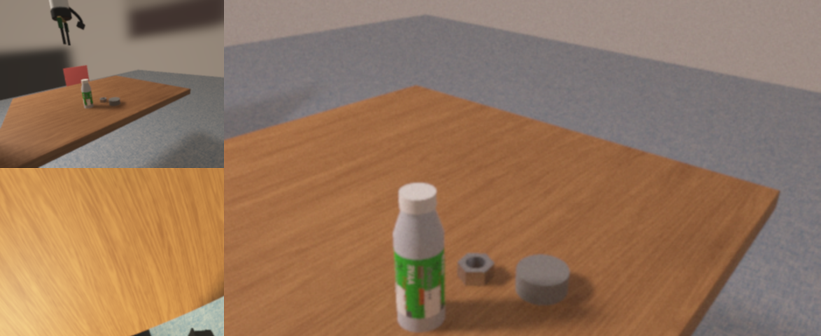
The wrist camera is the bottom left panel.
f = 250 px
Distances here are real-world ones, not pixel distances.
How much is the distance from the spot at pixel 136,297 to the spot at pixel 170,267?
8.0 centimeters.
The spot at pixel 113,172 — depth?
33.9 centimeters.
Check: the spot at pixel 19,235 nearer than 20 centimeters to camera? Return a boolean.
False
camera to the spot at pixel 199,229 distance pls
39.9 centimeters.
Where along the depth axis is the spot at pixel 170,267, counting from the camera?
42.1 centimeters.
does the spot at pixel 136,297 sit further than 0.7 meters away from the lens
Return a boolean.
False
